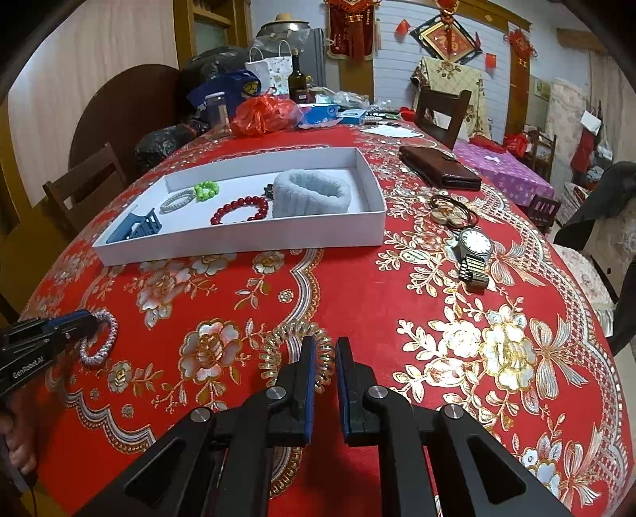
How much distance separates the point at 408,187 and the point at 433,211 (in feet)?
0.26

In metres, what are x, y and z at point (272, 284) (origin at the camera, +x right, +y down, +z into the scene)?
(-0.035, 0.002, 0.183)

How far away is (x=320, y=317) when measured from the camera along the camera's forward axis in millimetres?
159

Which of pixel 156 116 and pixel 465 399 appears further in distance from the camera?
pixel 156 116

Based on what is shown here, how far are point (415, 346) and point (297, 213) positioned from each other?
134mm

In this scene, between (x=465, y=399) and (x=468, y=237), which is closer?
(x=465, y=399)

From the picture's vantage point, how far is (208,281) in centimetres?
19.1

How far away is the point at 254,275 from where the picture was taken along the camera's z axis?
0.19m

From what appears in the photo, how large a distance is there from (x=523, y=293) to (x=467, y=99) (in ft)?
2.19

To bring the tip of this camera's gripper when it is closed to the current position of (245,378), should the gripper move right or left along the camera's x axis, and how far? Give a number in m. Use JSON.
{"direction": "left", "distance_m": 0.045}

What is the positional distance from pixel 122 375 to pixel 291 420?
0.15 meters

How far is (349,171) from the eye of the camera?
335 mm

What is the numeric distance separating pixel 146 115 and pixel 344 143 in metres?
1.18

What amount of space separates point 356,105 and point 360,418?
1.08 meters

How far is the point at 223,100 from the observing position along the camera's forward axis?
637mm

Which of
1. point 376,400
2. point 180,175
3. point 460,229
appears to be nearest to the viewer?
point 376,400

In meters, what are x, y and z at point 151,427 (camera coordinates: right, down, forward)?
(-0.103, 0.089, 0.104)

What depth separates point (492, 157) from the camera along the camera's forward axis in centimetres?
158.4

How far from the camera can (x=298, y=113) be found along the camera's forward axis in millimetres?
598

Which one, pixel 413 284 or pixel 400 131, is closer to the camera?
pixel 413 284

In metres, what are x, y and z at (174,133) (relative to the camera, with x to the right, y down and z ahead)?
(-0.632, -0.650, 0.782)

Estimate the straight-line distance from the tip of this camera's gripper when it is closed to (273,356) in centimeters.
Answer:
3.2

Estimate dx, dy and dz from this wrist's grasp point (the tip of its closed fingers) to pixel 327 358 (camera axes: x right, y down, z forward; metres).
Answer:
(0.003, 0.008, 0.009)

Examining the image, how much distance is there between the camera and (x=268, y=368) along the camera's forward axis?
0.14 metres

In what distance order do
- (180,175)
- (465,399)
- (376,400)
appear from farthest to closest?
1. (180,175)
2. (465,399)
3. (376,400)

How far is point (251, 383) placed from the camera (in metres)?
0.13

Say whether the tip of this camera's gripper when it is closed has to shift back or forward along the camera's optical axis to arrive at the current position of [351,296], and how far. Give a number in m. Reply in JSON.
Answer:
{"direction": "forward", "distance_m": 0.041}
